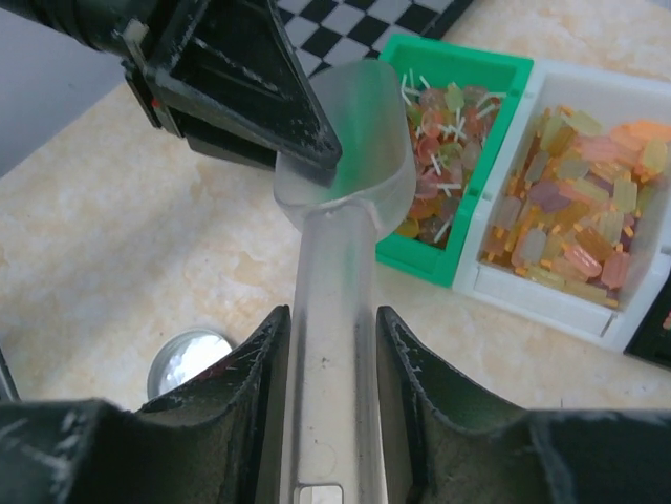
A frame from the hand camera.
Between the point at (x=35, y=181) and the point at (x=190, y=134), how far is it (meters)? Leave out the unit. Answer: 0.42
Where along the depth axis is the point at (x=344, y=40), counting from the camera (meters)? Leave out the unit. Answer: 0.47
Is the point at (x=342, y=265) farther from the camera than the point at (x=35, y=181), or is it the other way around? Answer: point at (x=35, y=181)
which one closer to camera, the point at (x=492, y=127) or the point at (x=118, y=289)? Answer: point at (x=492, y=127)
